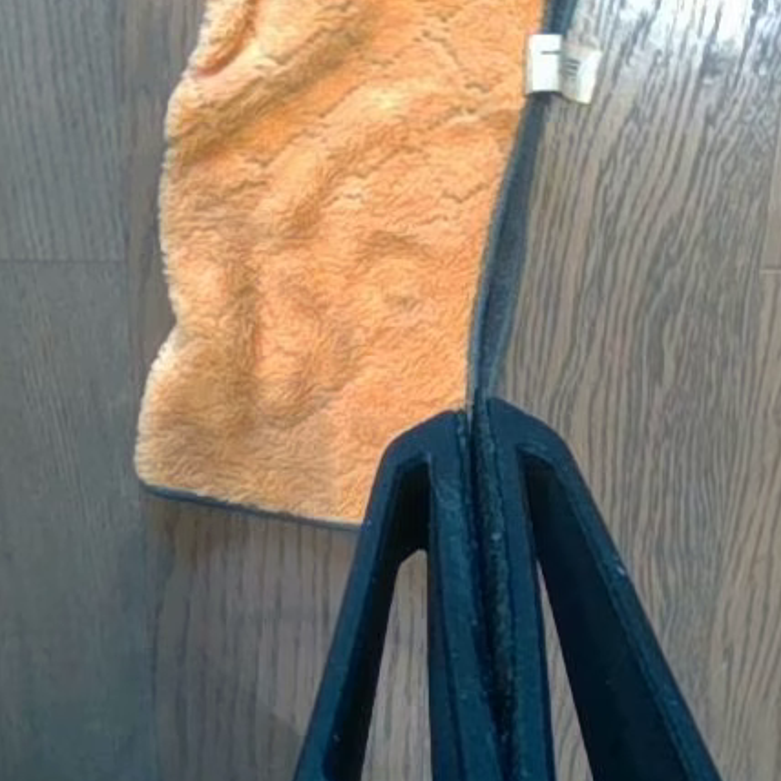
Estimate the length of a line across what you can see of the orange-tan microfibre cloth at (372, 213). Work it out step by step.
Real size ≈ 14.1 cm
Opposite edges: (165, 171), (523, 244)
Size in pixels = √((523 - 165)² + (244 - 171)²) = 365 px
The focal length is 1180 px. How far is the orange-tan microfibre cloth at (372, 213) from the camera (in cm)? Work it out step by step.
Depth = focal length · real size / size in pixels = 1180 · 14.1 / 365 = 45.6 cm
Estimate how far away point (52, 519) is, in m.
0.515
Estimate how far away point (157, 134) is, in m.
0.454
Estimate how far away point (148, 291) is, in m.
0.477
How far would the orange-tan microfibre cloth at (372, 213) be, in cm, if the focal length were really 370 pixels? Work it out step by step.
Depth = focal length · real size / size in pixels = 370 · 14.1 / 365 = 14.3 cm
